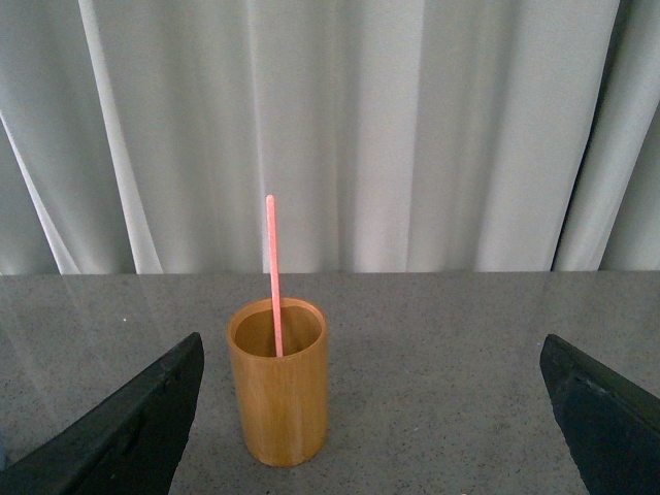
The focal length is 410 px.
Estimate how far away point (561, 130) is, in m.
0.542
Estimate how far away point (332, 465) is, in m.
0.372
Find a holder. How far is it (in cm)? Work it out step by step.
Pixel: (277, 388)
Edge pixels: (235, 383), (327, 380)
Span in the image = √((327 - 235)² + (383 - 380)²) = 92 px
Actual span ≈ 7.6 cm
Distance from the camera = focal length × actual span / span in the image = 410 × 7.6 / 92 = 33.9 cm
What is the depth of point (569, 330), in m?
0.531
